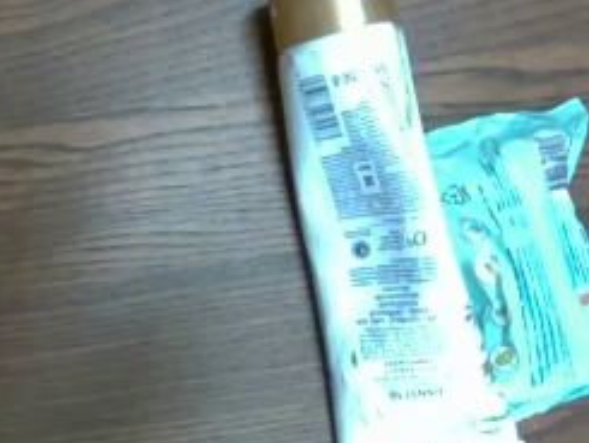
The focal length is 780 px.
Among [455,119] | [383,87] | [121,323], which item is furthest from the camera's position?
[455,119]

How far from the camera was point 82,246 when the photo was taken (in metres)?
0.330

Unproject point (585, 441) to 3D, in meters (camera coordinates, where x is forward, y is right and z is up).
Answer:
(0.383, 0.130, -0.102)

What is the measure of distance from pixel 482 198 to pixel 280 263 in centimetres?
8.6

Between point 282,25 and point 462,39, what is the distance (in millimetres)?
90

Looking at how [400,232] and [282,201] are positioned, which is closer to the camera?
[400,232]

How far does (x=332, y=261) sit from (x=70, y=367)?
121 mm

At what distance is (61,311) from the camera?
328 millimetres

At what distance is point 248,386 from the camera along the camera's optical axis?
1.140 feet

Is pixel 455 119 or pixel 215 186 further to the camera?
pixel 455 119

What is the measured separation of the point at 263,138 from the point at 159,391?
0.120 metres

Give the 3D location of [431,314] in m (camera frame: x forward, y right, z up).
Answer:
(0.323, 0.052, -0.037)

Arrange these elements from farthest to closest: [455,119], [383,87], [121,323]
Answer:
[455,119] → [121,323] → [383,87]

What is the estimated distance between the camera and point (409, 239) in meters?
0.317

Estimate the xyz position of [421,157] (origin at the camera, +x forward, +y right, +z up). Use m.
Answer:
(0.315, 0.046, 0.024)

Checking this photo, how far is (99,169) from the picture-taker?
1.088 feet

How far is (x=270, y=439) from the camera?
1.148ft

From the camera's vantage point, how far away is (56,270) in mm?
327

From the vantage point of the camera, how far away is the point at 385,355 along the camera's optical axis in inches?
13.04

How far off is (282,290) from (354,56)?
10.4 cm

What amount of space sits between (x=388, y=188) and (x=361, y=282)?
41mm

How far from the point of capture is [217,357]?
1.129 feet

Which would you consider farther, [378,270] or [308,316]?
[308,316]
